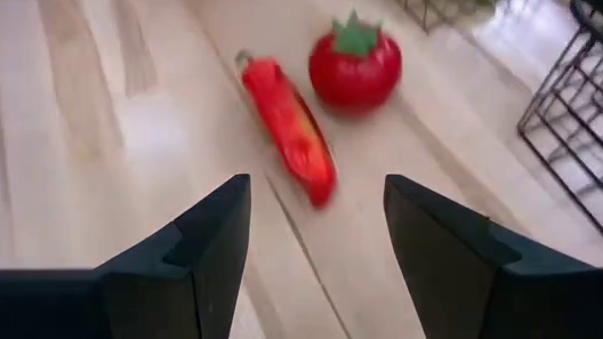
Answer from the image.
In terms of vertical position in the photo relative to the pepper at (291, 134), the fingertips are further down.
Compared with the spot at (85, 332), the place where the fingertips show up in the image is higher.
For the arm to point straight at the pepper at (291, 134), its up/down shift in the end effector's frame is 1.5 in down.
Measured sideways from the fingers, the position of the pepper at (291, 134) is 0.4 in to the left.
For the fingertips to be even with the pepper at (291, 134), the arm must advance 5.7 in.
